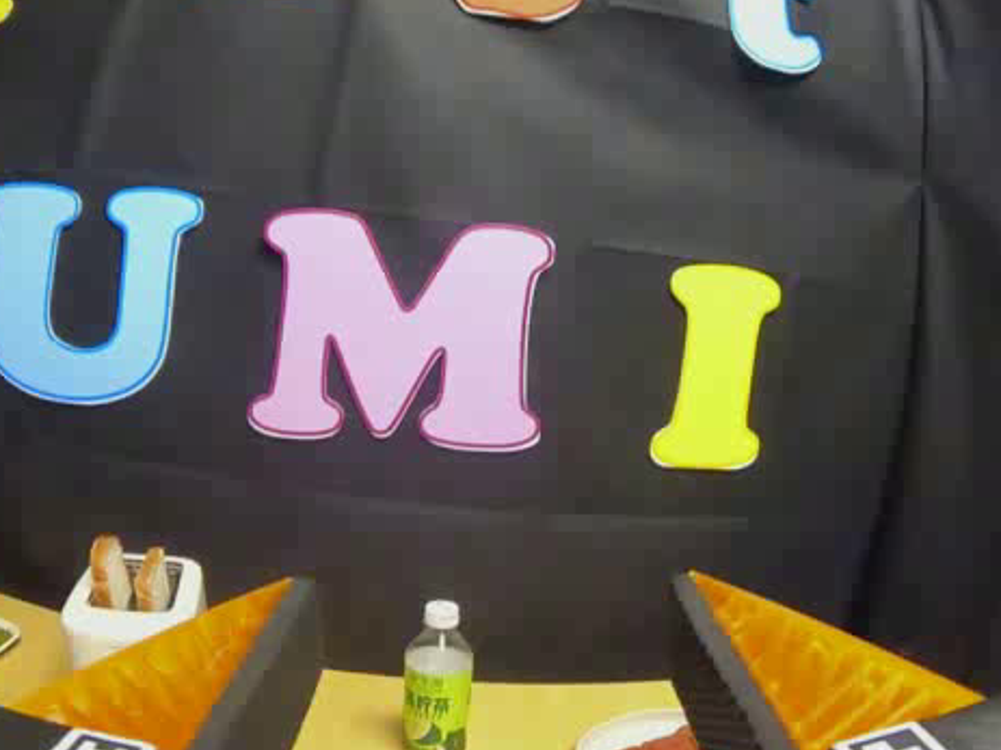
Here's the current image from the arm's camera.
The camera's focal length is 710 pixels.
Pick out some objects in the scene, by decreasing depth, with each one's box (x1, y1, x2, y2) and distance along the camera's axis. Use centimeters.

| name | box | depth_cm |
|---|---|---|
| colorful letter cutout | [649, 264, 780, 471] | 87.6 |
| colorful letter cutout | [249, 210, 556, 452] | 82.0 |
| white container | [61, 553, 205, 670] | 45.2 |

